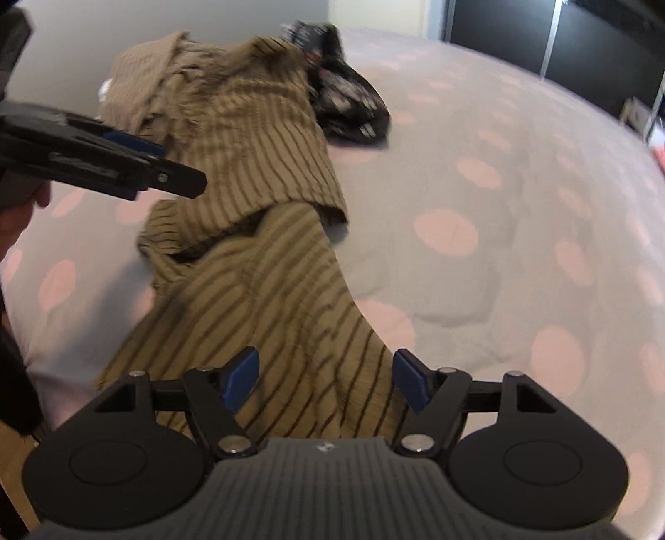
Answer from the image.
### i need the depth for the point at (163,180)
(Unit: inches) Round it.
5

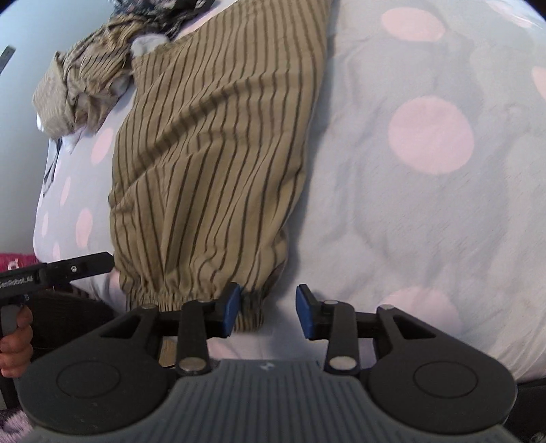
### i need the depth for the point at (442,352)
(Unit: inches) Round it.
2

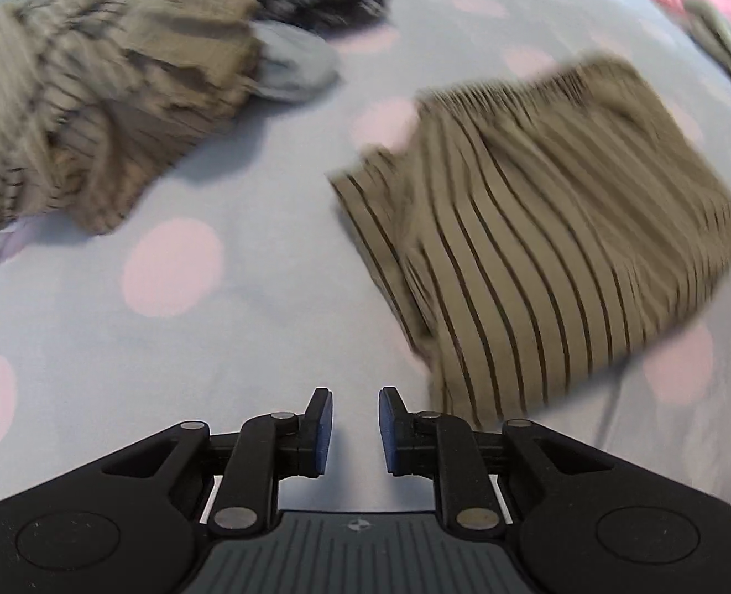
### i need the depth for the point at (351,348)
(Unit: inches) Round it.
8

